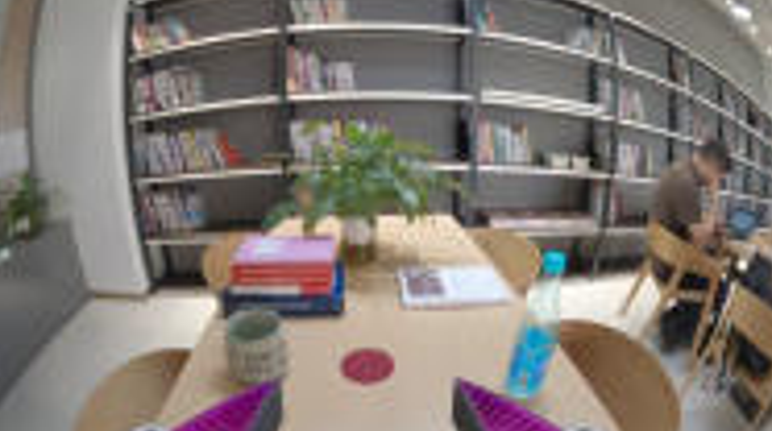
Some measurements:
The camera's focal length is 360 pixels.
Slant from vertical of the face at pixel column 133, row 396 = 25°
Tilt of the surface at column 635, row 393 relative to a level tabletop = 62°
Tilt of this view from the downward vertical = 74°
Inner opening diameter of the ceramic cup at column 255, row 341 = 0.09 m
